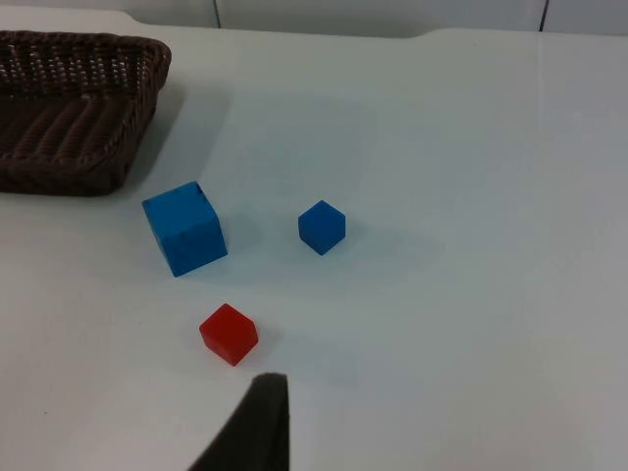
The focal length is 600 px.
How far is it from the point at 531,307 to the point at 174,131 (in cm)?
39.4

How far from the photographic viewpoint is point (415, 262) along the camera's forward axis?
49.7 cm

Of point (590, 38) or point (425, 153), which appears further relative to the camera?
point (590, 38)

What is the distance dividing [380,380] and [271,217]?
0.616 ft

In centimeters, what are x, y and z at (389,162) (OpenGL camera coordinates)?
(7.4, 8.8, -58.1)

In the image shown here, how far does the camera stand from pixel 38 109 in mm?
650

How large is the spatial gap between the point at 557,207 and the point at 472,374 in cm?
19.1

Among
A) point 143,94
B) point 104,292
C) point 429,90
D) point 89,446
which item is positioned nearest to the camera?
point 89,446

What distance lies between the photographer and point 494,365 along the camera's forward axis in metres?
0.431

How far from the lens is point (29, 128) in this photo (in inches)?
24.39

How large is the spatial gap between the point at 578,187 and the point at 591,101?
0.134m

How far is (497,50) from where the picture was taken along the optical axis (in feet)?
2.270

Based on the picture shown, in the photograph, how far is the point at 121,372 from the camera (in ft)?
1.465

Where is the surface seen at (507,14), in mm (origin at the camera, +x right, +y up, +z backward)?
(230, 282, -714)

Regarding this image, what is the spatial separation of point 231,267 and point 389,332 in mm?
145

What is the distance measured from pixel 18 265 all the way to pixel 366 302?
302 mm

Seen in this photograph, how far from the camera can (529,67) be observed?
0.667m

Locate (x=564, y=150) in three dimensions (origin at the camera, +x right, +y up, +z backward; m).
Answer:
(0.240, 0.097, -0.575)

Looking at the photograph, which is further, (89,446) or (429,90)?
(429,90)

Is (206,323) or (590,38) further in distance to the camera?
(590,38)

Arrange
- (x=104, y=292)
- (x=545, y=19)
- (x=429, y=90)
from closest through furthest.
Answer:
(x=104, y=292), (x=429, y=90), (x=545, y=19)

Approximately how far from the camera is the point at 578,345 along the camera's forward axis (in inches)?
17.23

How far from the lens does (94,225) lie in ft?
1.798
